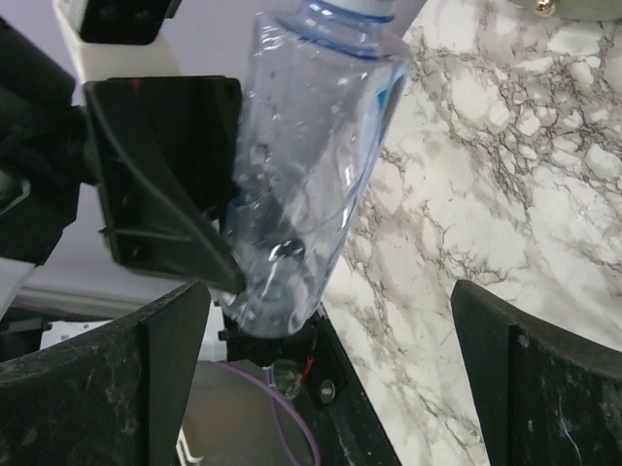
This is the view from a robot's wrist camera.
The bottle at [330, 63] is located 3.0 inches from the end effector's fingertips.
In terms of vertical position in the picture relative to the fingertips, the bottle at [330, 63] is further up.
